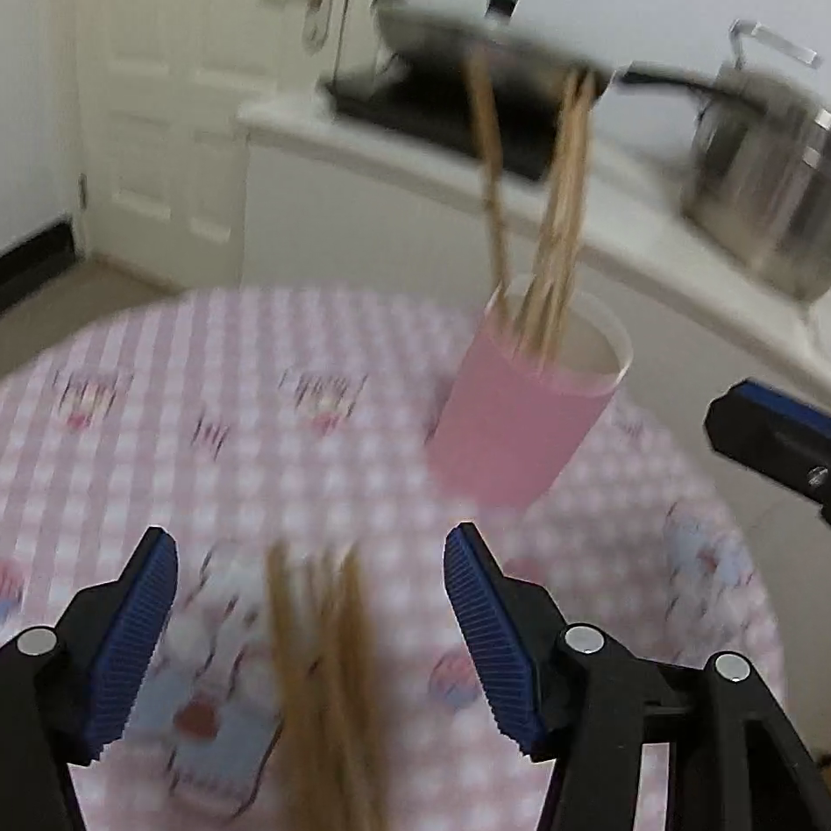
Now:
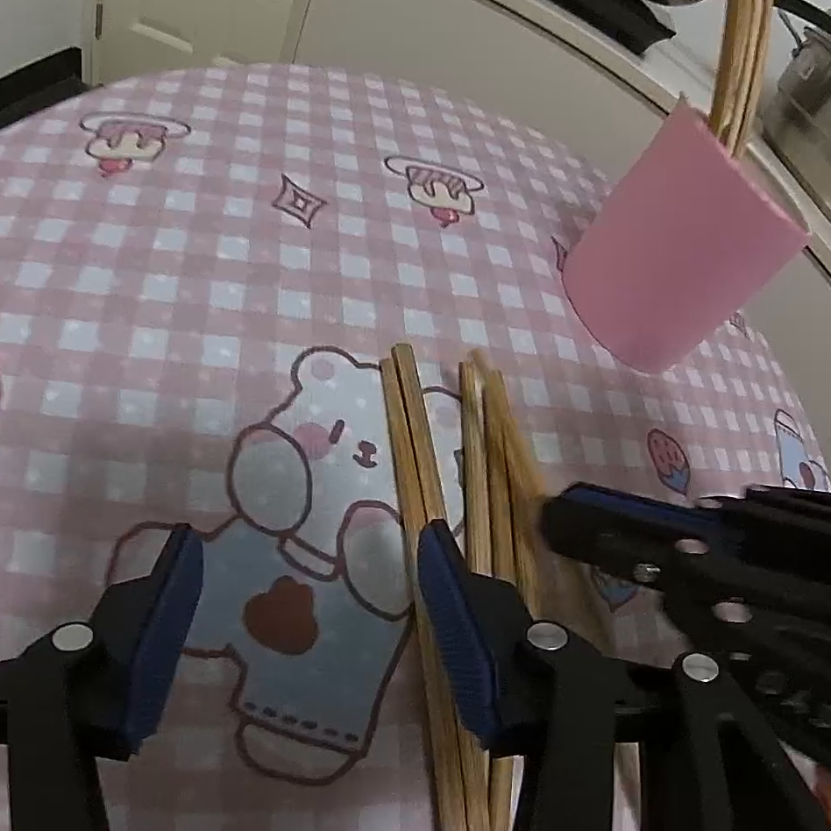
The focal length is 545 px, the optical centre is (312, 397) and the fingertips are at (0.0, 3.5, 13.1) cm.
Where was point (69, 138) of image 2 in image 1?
[47, 395]
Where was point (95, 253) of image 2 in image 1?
[73, 490]
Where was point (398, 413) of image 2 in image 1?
[276, 589]
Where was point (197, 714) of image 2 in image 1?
[146, 773]
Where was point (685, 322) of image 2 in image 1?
[523, 474]
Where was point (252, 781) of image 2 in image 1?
[181, 816]
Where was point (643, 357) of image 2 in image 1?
[506, 499]
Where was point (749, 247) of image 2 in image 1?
[557, 423]
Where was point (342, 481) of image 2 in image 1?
[235, 637]
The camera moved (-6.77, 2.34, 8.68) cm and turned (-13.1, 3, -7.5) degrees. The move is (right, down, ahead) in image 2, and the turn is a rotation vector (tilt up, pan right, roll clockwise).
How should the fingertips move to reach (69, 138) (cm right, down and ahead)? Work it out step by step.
In image 1: (47, 395)
Lens distortion: too large to triangulate
Estimated depth ≈ 21.2 cm
Right of the camera ≈ -11.1 cm
Down from the camera ≈ -11.9 cm
From the fingertips = (right, down, depth) - fingertips = (-11.1, -11.9, 21.2) - (0.0, 3.5, 13.1) = (-11.1, -15.4, 8.1) cm
Between the fingers? no
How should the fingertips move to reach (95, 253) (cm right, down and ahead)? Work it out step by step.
In image 1: (73, 490)
Lens distortion: too large to triangulate
Estimated depth ≈ 18.2 cm
Right of the camera ≈ -7.8 cm
Down from the camera ≈ -5.2 cm
From the fingertips = (right, down, depth) - fingertips = (-7.8, -5.2, 18.2) - (0.0, 3.5, 13.1) = (-7.8, -8.7, 5.1) cm
Between the fingers? no
